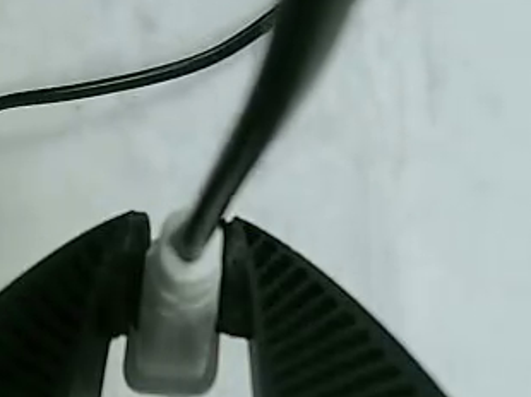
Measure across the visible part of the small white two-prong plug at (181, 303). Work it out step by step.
True span ~ 1.3 cm
Edge pixels: (140, 300), (218, 307)
Span in the image = sqrt((218 - 140)**2 + (307 - 300)**2) = 78 px
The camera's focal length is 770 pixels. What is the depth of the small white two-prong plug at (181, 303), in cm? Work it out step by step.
Distance = focal length * true span / span in the image = 770 * 1.3 / 78 = 12.8 cm
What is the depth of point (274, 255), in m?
0.125
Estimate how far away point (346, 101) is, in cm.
24.8
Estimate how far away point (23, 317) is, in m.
0.105
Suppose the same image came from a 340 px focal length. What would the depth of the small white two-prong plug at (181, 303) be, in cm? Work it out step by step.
Distance = focal length * true span / span in the image = 340 * 1.3 / 78 = 5.7 cm
